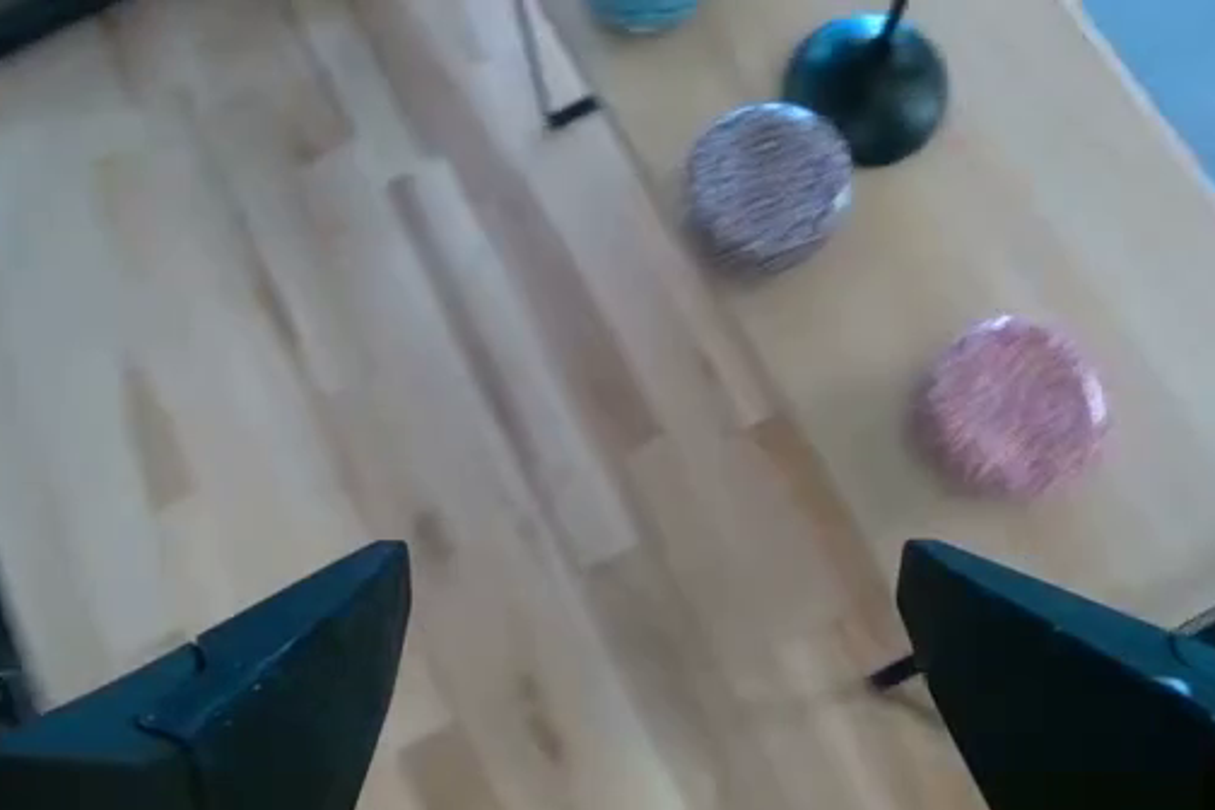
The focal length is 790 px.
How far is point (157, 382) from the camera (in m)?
0.497
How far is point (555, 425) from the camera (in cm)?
47.4
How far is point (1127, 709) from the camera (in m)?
0.068
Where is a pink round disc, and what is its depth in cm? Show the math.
Pixel: (1011, 420)
Edge pixels: (949, 350), (1073, 474)
Span in pixels = √((1073 − 949)² + (474 − 350)²) = 175 px
Actual span ≈ 5.9 cm
Depth = focal length × actual span ÷ span in pixels = 790 × 5.9 ÷ 175 = 26.6 cm
